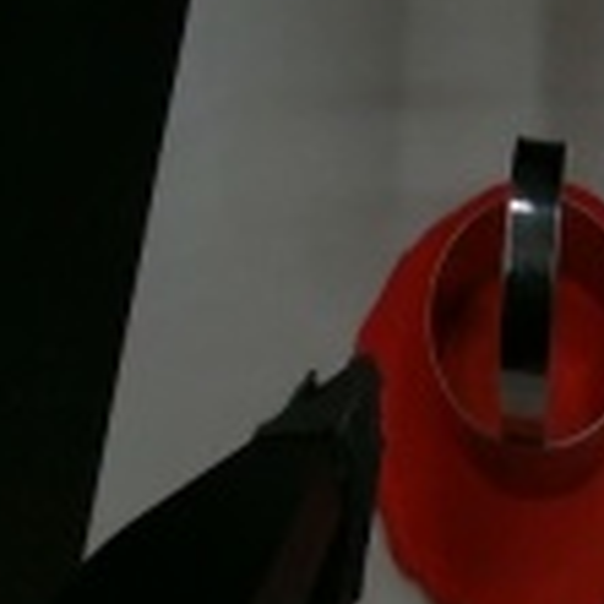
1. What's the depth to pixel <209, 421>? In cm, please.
29.2
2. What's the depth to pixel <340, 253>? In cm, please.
30.1
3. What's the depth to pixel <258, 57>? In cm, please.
34.6
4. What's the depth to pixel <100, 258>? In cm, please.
33.4
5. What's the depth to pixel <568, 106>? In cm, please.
29.7
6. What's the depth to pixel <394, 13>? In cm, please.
33.6
